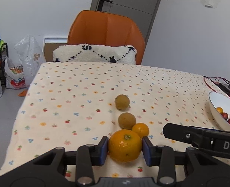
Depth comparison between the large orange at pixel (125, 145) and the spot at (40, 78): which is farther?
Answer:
The spot at (40, 78).
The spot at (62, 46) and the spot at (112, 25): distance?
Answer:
36.4 centimetres.
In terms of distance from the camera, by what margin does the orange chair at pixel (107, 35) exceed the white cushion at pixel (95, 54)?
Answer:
14.3 centimetres.
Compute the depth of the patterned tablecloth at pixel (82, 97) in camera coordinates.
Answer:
25.6 centimetres.
